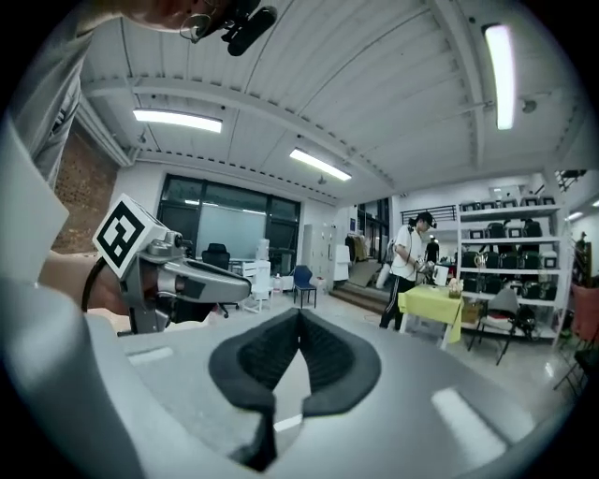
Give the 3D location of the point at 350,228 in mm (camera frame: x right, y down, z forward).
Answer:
(1841, -387, 5095)

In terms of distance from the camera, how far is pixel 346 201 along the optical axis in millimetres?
4307

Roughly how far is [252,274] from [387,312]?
7.862 ft

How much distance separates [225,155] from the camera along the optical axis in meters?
2.449

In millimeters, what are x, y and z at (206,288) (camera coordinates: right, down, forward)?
(-108, 56, 137)

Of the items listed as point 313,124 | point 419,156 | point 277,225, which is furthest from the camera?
point 277,225

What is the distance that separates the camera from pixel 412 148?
5.727 feet

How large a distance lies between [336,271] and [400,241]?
255.6 centimetres

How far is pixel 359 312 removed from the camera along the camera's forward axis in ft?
8.407

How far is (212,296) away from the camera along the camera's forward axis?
14.1 cm

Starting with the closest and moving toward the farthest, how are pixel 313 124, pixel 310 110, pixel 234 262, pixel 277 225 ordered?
pixel 310 110 → pixel 313 124 → pixel 234 262 → pixel 277 225

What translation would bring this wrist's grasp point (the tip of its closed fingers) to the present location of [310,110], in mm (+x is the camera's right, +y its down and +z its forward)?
(124, -1727, 1350)

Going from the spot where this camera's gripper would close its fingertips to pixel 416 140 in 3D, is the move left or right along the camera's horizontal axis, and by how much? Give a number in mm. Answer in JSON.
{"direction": "right", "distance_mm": 1807}

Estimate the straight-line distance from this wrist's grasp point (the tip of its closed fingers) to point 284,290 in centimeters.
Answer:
380.1

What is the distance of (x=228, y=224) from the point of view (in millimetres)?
3272

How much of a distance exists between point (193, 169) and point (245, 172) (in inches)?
47.01

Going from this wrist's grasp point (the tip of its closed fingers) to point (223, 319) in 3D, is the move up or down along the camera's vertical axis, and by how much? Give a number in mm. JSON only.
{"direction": "down", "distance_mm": 1189}

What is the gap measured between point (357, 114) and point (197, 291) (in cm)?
228.4

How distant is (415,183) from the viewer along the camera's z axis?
2505 mm

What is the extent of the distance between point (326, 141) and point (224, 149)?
1925 mm

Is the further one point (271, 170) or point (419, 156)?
point (271, 170)

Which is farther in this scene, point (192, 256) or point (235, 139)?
point (192, 256)

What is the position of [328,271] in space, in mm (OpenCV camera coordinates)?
(749, 918, 3849)

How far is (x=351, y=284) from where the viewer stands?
12.780 feet

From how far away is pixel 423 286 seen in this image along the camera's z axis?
148.5 cm

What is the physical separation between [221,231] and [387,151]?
12.785 feet
